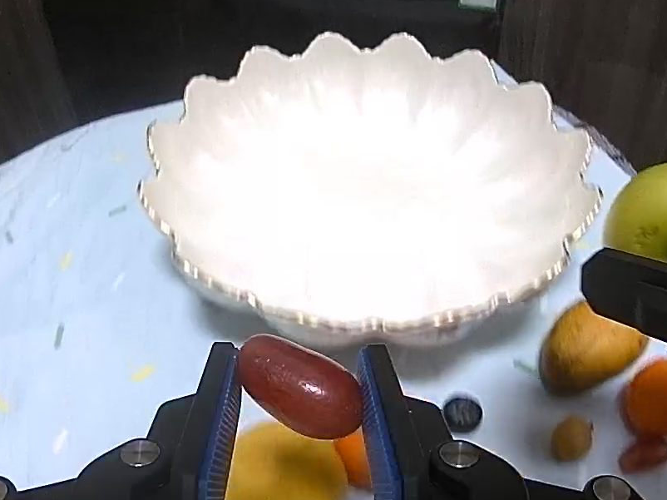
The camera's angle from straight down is 43°.
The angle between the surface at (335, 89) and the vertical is 43°.
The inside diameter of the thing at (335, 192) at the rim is 0.271 m.
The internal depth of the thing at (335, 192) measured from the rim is 0.062 m.
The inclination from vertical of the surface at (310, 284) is 85°.
